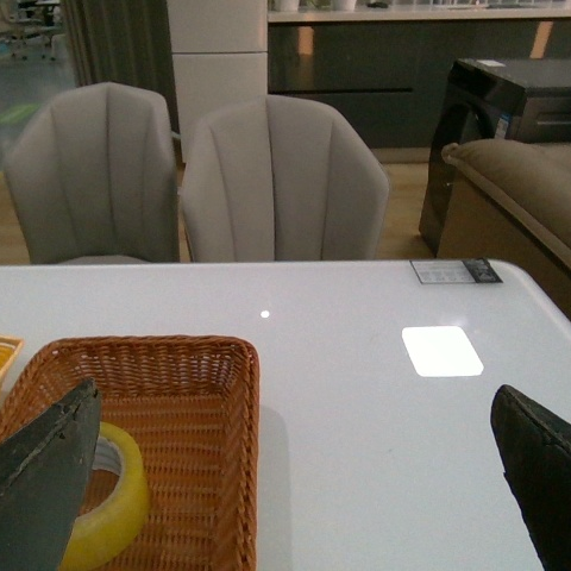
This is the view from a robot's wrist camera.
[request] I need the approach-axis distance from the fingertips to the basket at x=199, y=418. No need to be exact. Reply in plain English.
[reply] Along where the gripper points, the separation between its tips and the basket at x=199, y=418 is 29 centimeters.
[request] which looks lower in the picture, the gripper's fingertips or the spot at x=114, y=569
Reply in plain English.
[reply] In the picture, the spot at x=114, y=569 appears lower than the gripper's fingertips.
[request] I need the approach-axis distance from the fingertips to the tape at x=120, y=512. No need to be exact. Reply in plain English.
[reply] Along where the gripper points, the separation between its tips and the tape at x=120, y=512 is 15 centimeters.
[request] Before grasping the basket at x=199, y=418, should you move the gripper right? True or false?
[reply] False
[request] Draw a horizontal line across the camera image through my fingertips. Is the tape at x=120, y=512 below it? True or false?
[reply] True.
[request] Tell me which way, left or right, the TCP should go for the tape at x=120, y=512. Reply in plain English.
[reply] For alignment with the tape at x=120, y=512, the direction of travel is left.
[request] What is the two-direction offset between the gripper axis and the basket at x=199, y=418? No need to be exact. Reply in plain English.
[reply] In the end effector's frame, pointing the fingers straight at the basket at x=199, y=418 calls for a shift of 7 centimeters to the left and 30 centimeters down.
